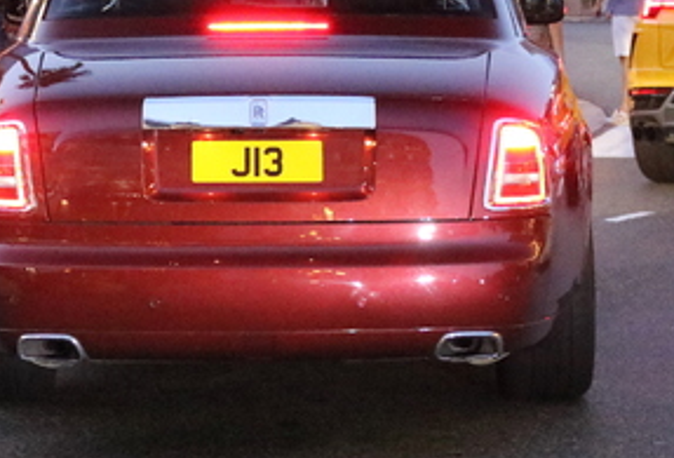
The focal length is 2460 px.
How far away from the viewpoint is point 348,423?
286 inches

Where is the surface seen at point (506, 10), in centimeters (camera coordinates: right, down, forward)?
(52, -67, 751)

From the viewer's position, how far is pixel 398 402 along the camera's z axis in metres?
7.62

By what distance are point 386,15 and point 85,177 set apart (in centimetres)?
124

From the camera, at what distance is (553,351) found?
23.9 feet

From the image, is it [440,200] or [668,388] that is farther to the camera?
[668,388]

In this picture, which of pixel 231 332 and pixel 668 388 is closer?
pixel 231 332

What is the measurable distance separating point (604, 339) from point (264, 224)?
8.74 ft

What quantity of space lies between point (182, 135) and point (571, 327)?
144 cm

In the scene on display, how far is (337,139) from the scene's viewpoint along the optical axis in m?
6.49

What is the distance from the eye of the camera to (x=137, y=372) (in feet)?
27.0

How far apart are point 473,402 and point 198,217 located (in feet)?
4.74

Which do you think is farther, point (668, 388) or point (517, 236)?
point (668, 388)

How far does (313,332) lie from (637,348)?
244cm

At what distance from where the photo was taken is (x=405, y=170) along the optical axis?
650 centimetres

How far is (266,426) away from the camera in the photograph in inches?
286

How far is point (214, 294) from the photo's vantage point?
21.1 ft

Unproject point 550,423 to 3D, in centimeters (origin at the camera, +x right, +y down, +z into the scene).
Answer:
(63, 57, 722)

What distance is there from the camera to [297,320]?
6446 millimetres

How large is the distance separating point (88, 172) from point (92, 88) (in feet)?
0.82

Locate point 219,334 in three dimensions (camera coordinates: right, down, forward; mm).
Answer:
(-307, 277, 6461)
